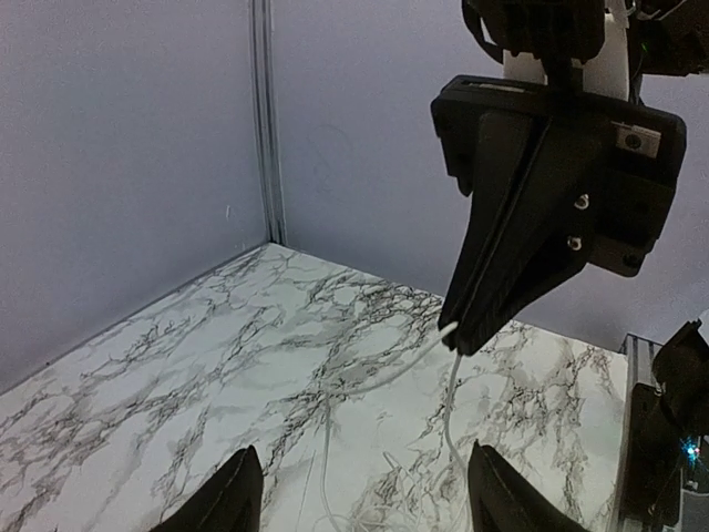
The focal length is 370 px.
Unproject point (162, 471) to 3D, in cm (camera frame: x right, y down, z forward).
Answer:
(-20.4, 20.3, 31.0)

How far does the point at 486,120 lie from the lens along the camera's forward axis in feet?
0.383

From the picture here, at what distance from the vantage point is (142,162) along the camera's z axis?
0.523 m

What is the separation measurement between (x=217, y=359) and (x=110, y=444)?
0.603 ft

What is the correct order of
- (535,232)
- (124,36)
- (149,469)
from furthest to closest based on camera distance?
(124,36) > (149,469) > (535,232)

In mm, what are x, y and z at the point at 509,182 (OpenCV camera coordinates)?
(45, -28, 106)

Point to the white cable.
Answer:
(449, 411)

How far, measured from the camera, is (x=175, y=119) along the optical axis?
0.550 meters

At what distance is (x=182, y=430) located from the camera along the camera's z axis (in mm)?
358

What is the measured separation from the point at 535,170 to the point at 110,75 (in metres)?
0.604

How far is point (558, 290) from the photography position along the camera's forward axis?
0.529 meters

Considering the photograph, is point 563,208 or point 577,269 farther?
point 577,269

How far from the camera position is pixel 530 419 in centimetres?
36.5

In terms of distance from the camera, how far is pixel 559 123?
0.103 meters

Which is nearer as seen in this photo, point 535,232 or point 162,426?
point 535,232

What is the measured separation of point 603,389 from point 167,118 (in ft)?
2.510

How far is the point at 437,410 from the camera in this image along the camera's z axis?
0.387 meters

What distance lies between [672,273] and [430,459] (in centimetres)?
42.6
